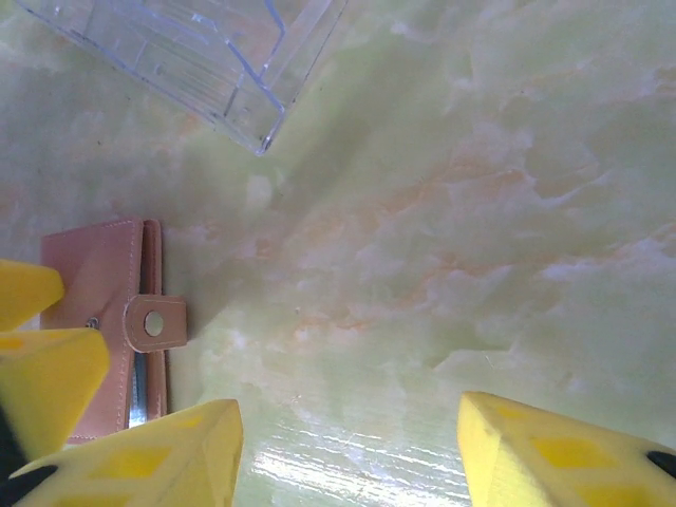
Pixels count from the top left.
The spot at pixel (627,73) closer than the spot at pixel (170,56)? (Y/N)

Y

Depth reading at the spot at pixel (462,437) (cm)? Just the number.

9.0

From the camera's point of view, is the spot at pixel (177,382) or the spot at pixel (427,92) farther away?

spot at pixel (177,382)

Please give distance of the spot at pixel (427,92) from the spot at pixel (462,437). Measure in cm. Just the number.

12.2

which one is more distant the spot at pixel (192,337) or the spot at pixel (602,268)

spot at pixel (192,337)

